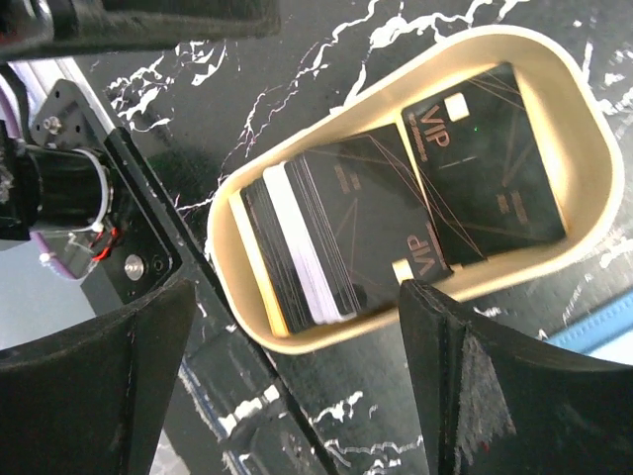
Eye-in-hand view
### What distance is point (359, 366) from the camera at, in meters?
about 0.23 m

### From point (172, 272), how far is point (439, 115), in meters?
about 0.22 m

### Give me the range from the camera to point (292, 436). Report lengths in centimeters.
about 26 cm

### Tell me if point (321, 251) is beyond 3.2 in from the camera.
yes

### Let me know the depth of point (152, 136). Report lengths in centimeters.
about 29 cm

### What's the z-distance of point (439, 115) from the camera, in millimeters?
about 189 mm

